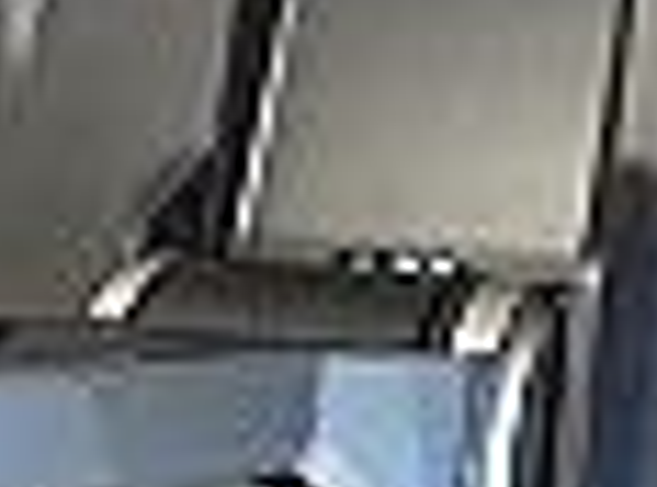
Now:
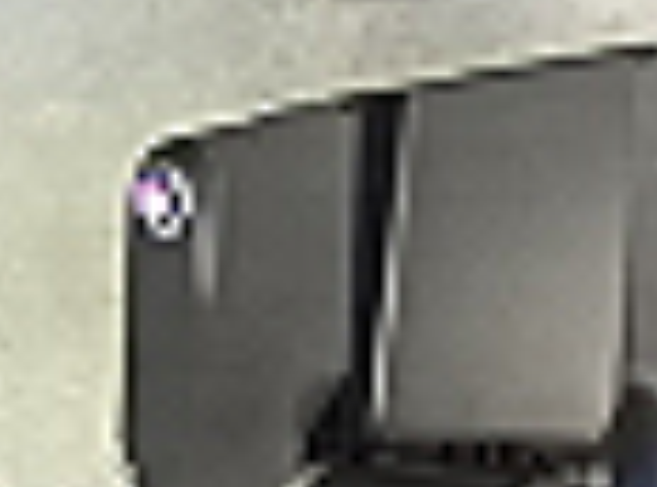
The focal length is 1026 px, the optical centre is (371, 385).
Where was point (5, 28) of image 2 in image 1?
out of view
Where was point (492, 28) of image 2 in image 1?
out of view
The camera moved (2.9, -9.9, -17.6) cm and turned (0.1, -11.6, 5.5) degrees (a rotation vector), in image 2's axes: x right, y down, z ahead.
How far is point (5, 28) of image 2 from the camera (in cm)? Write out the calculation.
Match in image 1: out of view, so can't triangulate
Estimated depth: about 128.3 cm
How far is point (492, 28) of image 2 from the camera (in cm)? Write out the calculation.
Match in image 1: out of view, so can't triangulate
Estimated depth: about 88.5 cm
